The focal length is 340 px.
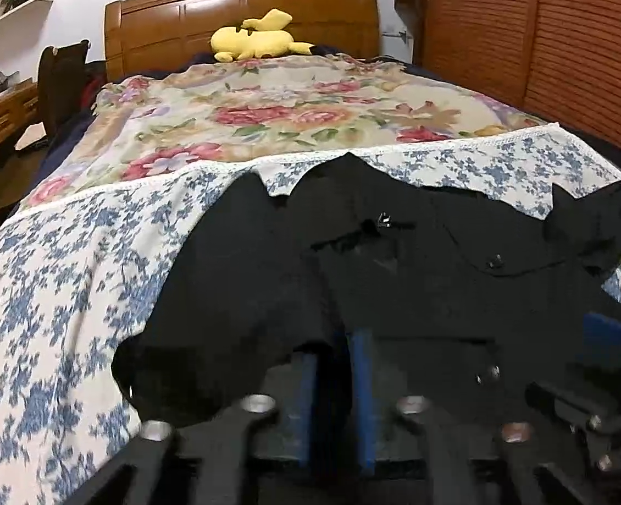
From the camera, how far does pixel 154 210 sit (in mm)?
445

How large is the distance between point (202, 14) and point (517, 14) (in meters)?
1.347

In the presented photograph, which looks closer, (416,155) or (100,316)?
(100,316)

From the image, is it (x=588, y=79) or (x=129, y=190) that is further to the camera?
(x=588, y=79)

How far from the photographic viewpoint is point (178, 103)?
0.981 m

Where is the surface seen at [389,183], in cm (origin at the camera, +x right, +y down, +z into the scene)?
(10.6, -9.4, 44.5)

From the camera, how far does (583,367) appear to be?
201 mm

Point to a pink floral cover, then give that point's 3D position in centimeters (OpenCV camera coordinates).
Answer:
(258, 113), at (-14.1, -36.5, 84.0)

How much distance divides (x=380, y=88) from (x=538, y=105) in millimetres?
533

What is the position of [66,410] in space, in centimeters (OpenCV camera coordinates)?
(-21.7, 13.4, 21.5)

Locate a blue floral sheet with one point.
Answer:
(16, 328)

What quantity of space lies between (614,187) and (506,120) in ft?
1.053

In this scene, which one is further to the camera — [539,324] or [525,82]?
[525,82]

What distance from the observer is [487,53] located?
3.200 ft

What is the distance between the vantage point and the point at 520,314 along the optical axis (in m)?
0.258

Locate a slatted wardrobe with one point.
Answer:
(593,25)

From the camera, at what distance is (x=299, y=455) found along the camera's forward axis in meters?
0.064

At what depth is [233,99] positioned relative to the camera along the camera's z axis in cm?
98.6

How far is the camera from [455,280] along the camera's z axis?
1.004ft

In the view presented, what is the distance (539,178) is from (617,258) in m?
0.240
